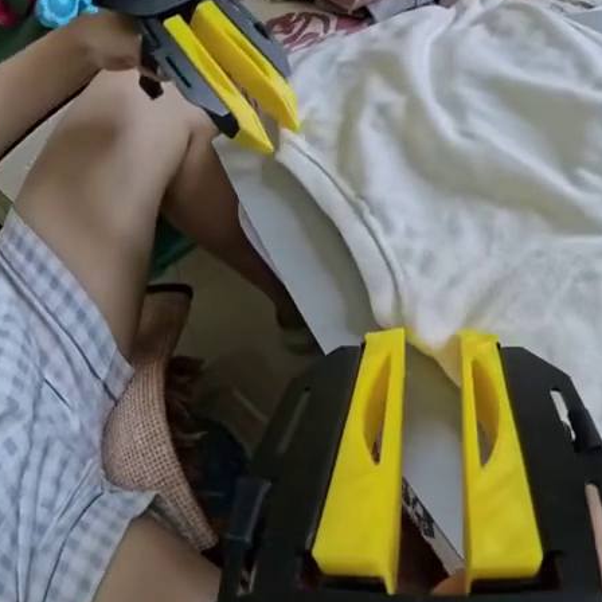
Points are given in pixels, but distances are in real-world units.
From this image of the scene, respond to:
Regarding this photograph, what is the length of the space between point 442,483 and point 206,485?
0.594 m

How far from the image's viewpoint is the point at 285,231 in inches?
16.36

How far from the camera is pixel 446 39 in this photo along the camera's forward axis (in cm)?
53.3

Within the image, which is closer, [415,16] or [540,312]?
[540,312]

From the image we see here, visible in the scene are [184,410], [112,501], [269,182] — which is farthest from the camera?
[184,410]

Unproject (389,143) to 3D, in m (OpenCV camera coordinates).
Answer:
(0.096, -0.193, 0.434)

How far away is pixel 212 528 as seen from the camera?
61.3 cm

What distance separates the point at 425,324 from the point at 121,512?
2.013 feet

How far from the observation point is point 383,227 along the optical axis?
373 millimetres

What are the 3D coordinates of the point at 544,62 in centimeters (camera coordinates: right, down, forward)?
(31.6, -36.5, 41.4)

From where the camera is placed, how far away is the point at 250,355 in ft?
4.338

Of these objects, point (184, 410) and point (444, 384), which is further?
point (184, 410)

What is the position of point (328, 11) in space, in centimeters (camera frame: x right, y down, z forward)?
(1.0, -64.6, 73.3)

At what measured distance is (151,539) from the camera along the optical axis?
22.09 inches

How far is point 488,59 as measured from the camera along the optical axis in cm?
46.3

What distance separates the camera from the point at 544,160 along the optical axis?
33.6 cm

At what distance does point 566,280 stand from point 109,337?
2.156 feet

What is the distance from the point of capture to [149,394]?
27.67 inches

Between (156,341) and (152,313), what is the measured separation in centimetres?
14.8

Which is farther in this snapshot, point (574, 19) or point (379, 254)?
point (574, 19)

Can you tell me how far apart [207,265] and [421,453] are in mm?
1459

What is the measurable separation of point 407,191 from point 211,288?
1.255 meters

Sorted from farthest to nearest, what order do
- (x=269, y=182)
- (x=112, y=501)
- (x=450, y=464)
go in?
(x=112, y=501) → (x=269, y=182) → (x=450, y=464)
